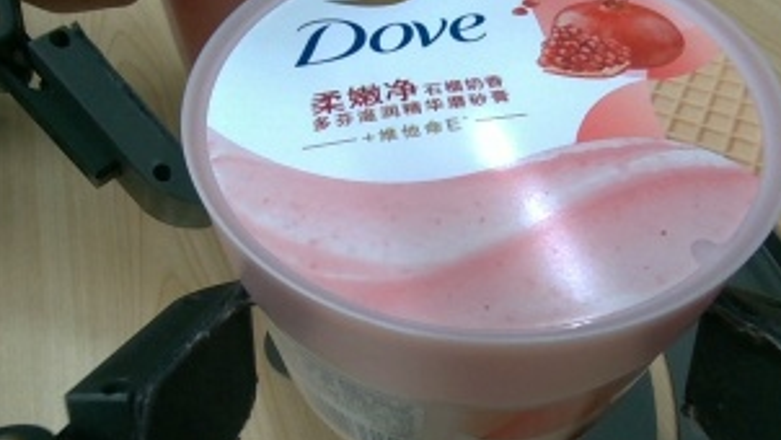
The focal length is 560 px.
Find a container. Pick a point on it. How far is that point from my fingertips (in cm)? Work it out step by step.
Where the fingertips would meet: pixel (459, 319), depth ≈ 11.2 cm
Container: pixel (490, 148), depth ≈ 7.3 cm
Ahead = object depth - fingertip depth = 7.3 - 11.2 = -3.9 cm
Right of the fingertips ≈ 0.1 cm
Down from the fingertips ≈ -2.4 cm
Straight-line distance = sqrt(ahead^2 + right^2 + down^2) = sqrt((-3.9)^2 + 0.1^2 + (-2.4)^2) = 4.6 cm
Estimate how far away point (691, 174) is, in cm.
7.2
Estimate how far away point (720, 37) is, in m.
0.084
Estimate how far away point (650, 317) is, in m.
0.062
